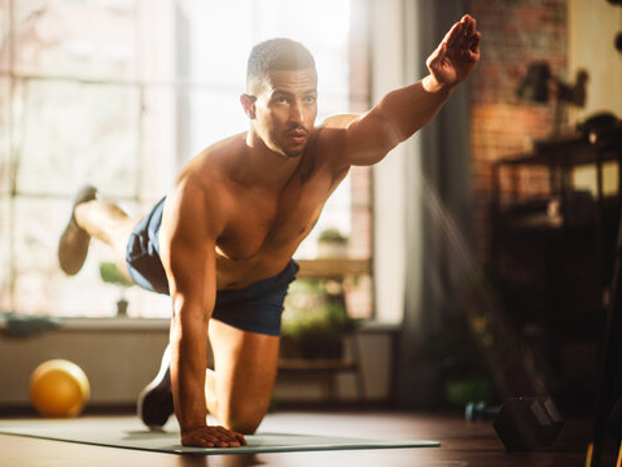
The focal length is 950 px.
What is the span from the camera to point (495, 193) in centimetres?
567

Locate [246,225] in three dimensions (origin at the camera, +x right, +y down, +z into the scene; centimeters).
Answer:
(-16, -2, 242)

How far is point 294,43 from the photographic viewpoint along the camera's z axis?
7.20 feet

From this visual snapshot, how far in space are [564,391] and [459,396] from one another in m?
0.57

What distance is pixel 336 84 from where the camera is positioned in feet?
18.9

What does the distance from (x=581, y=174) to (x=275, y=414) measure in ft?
9.66

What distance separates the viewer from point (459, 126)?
5611 millimetres

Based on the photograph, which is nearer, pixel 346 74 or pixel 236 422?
pixel 236 422

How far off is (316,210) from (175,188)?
15.0 inches

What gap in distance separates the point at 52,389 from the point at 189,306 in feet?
6.95

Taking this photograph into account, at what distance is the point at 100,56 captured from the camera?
523 centimetres

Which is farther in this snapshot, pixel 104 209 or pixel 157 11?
pixel 157 11

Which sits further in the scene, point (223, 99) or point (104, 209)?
point (223, 99)

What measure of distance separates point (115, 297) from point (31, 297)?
443 millimetres

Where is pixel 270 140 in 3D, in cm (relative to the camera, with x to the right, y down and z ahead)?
(-10, -22, 222)

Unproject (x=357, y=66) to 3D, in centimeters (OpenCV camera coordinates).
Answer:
(28, -102, 584)

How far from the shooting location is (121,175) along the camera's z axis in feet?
17.1

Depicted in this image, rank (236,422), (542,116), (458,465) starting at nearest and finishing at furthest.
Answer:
(458,465)
(236,422)
(542,116)

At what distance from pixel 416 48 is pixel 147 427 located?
315 cm

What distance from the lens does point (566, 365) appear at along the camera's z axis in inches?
205

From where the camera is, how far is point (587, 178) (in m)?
6.33

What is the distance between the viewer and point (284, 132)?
218 centimetres

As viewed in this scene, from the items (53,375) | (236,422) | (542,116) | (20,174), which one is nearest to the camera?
(236,422)
